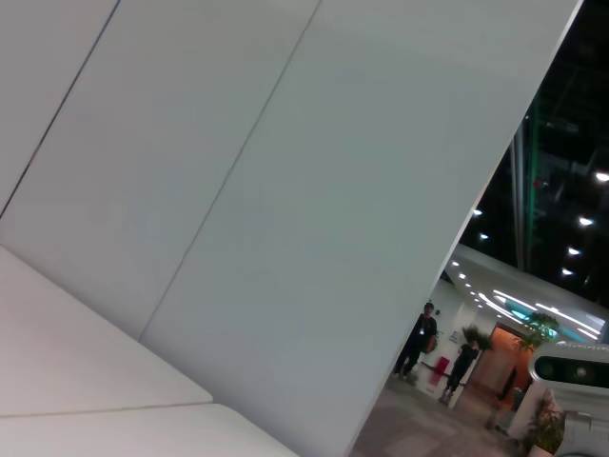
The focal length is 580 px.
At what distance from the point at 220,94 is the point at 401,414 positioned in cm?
355.7

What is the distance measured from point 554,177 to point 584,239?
82.0cm

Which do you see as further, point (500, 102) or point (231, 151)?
point (231, 151)

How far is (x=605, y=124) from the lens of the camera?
4.051 meters

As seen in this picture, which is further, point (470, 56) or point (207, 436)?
point (470, 56)

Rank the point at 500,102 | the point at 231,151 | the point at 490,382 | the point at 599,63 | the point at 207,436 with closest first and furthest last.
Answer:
the point at 207,436
the point at 500,102
the point at 231,151
the point at 599,63
the point at 490,382

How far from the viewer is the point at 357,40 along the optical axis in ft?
2.912

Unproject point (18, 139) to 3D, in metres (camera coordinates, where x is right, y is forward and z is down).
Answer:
(-0.497, 1.041, -0.164)

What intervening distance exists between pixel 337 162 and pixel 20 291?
0.514 meters

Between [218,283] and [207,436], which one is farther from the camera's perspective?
[218,283]

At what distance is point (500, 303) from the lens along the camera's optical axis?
524.3 cm

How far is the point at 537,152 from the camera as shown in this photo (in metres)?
4.492

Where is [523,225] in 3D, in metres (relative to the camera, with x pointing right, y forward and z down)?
(1.978, 5.121, -0.056)

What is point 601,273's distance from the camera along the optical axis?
5.163 m

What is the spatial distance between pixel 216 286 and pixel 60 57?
1.656 ft

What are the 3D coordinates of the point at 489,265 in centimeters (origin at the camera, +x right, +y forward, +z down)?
(172.4, 525.3, 30.4)

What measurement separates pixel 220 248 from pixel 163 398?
0.867 feet

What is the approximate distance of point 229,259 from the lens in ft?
2.962

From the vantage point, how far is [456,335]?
4605 mm

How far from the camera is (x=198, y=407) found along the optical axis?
29.66 inches

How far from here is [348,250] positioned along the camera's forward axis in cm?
84.1

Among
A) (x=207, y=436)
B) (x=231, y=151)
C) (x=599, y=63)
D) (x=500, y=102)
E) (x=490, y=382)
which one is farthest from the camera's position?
(x=490, y=382)

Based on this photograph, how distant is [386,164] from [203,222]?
306 millimetres
